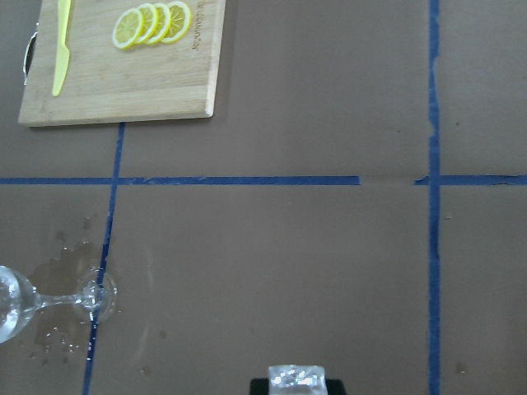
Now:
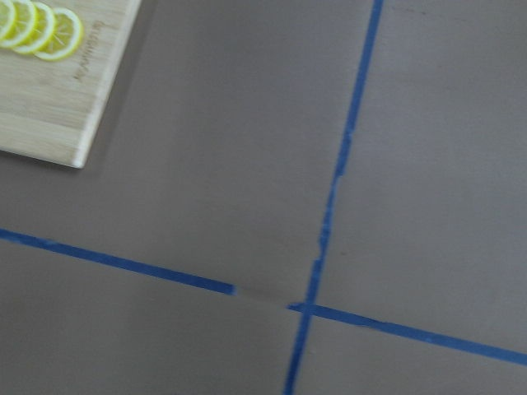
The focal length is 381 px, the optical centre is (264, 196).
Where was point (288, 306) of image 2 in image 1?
[414, 182]
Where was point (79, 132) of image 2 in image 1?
[205, 86]
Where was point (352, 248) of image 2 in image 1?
[465, 117]
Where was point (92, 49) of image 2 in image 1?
[201, 23]
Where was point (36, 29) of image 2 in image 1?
[158, 22]
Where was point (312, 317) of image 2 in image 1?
[440, 187]
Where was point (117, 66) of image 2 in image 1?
[222, 31]
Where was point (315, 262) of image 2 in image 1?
[431, 138]
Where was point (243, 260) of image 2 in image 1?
[362, 153]
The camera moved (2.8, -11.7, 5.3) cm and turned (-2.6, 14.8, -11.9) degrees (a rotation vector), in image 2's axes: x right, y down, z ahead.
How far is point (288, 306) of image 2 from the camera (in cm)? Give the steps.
Same point in image 1: (414, 182)
Lens distortion: small
With the camera's turn undone = (414, 182) rotated by (2.6, -14.8, 11.9) degrees = (311, 186)
Parallax in y = 186 − 306 = -120 px
Pixels from centre = 186 − 196 = -10 px
Depth = (focal length × move down − pixels from centre × move ahead) ÷ parallax = (381 × (-11.7) − (-10) × 5.3) ÷ (-120) = (-4457.7 − (-53)) ÷ (-120) = -4404.7 ÷ (-120) = 36.7 cm
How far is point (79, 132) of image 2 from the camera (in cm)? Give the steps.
Same point in image 1: (205, 86)
Lens distortion: small
With the camera's turn undone = (205, 86) rotated by (2.6, -14.8, 11.9) degrees = (125, 37)
Parallax in y = 37 − 132 = -95 px
Pixels from centre = 37 − 196 = -159 px
Depth = (focal length × move down − pixels from centre × move ahead) ÷ parallax = (381 × (-11.7) − (-159) × 5.3) ÷ (-95) = (-4457.7 − (-842.7)) ÷ (-95) = -3615 ÷ (-95) = 38.1 cm
